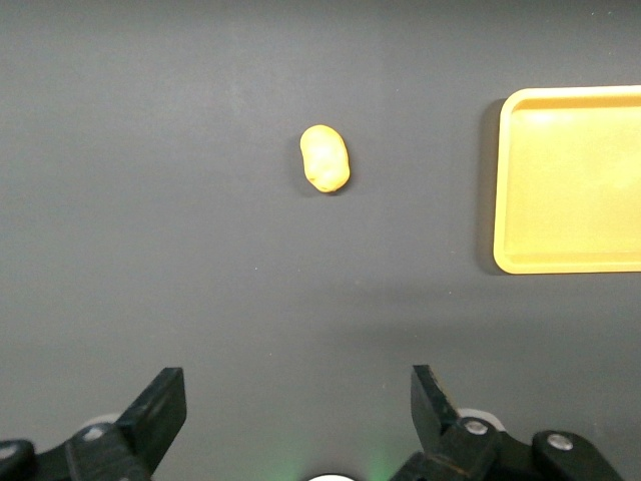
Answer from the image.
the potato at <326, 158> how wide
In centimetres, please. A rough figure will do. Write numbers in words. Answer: six centimetres
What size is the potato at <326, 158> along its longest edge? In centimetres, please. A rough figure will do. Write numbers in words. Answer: ten centimetres
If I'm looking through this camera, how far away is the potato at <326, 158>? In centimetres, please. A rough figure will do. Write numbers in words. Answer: fifty-three centimetres
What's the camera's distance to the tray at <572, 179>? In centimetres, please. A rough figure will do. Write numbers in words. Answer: fifty-seven centimetres
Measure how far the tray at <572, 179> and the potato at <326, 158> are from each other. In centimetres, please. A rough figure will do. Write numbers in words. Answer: thirty-seven centimetres
